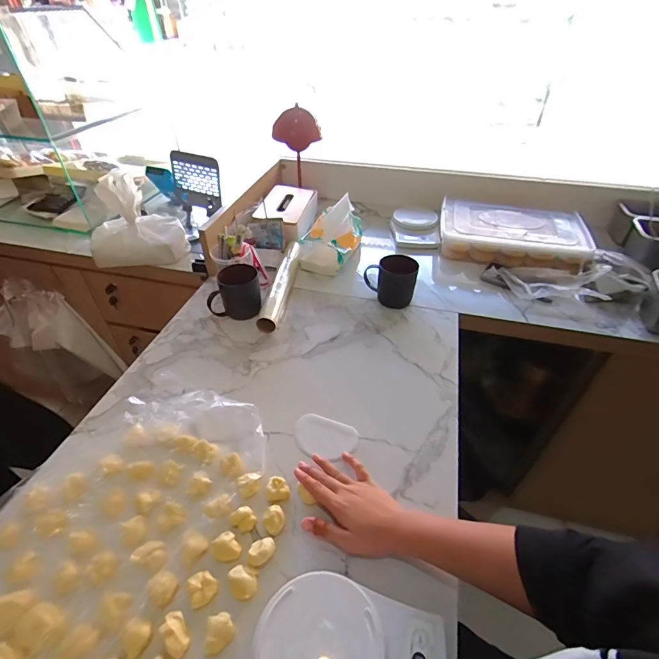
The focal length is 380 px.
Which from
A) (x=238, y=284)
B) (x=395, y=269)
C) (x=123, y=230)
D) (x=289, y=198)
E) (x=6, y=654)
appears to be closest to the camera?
(x=6, y=654)

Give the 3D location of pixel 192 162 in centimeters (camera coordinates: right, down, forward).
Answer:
(-35.8, -43.5, 98.6)

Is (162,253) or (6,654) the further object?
(162,253)

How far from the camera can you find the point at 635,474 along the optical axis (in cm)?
97.1

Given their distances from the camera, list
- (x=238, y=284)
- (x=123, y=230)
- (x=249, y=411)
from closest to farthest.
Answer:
(x=249, y=411) < (x=238, y=284) < (x=123, y=230)

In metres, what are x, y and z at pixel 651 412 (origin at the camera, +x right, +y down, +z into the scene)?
(0.719, 0.186, 0.843)

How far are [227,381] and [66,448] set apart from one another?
0.845 ft

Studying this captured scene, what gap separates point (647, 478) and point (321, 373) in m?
0.910

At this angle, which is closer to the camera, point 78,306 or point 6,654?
point 6,654

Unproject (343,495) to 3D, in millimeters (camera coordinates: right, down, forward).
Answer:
(18, 217, 493)

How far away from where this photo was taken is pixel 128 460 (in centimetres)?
56.1

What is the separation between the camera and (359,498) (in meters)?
0.488

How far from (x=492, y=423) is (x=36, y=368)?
4.479 ft

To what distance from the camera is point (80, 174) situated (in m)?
1.170

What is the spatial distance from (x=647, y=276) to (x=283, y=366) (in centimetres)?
77.9

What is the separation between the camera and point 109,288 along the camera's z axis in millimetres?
1039

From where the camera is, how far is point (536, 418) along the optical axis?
1035mm

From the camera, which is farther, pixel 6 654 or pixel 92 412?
pixel 92 412

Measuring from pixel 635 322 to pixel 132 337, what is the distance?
50.23 inches

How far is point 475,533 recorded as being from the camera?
426 millimetres

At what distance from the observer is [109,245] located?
0.907 metres

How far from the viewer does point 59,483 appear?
1.701ft

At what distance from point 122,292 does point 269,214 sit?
468 millimetres
